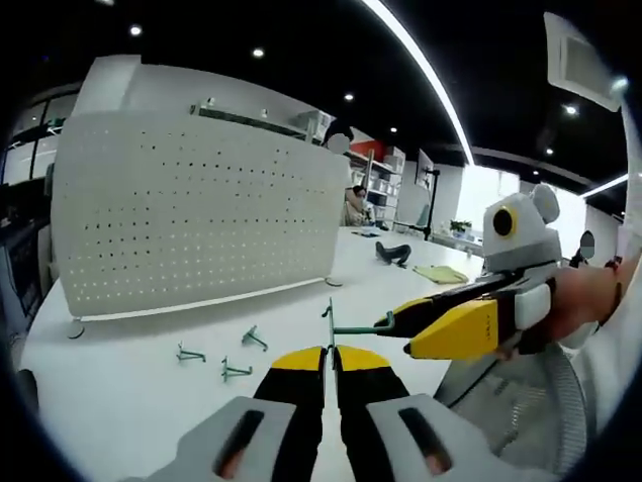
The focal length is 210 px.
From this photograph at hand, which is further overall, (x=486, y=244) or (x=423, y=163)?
(x=423, y=163)

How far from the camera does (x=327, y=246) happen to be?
62.1 cm

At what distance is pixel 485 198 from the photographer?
417.7cm

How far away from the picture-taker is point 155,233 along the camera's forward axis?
0.295 m

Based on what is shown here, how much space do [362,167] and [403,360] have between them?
160.08 inches

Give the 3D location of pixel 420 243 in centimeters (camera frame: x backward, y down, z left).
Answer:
(-163.3, 1.3, -81.7)

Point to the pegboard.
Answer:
(189, 211)

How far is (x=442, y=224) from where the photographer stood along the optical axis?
3.385m

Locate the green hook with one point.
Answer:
(350, 330)

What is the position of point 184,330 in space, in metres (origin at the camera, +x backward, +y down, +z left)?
(-0.299, 0.157, 0.244)

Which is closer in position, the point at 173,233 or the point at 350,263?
the point at 173,233

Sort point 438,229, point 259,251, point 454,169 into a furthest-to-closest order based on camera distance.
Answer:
point 454,169 > point 438,229 > point 259,251

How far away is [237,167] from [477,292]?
16.56 inches

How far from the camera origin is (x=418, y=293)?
621 millimetres

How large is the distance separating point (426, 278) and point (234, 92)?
3112 millimetres

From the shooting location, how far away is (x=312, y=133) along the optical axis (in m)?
2.656

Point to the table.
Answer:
(128,393)

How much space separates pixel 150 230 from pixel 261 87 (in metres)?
3.238

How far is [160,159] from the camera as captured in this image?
0.268m

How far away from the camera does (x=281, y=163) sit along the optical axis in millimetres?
444
